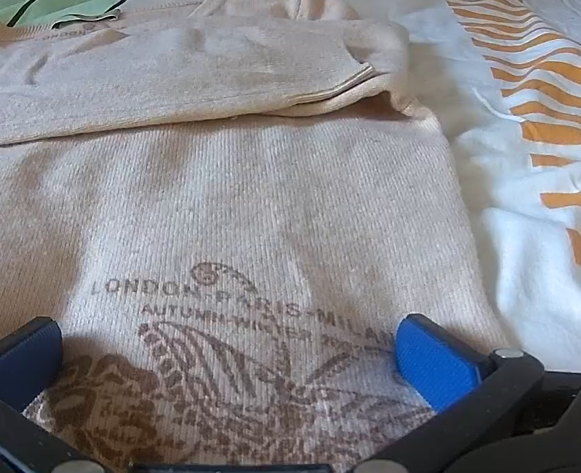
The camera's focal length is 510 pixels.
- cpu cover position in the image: cpu cover not visible
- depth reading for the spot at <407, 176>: 185mm
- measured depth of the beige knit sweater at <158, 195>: 168mm
